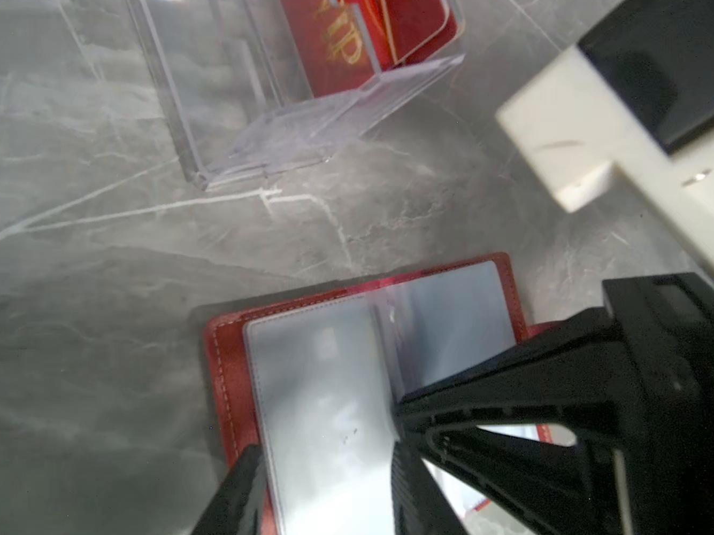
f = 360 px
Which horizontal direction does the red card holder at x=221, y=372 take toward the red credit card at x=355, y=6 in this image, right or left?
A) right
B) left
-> A)
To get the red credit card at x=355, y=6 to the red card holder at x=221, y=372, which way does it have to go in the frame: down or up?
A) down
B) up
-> A)
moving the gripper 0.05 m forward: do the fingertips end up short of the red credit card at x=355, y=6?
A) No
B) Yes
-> B)
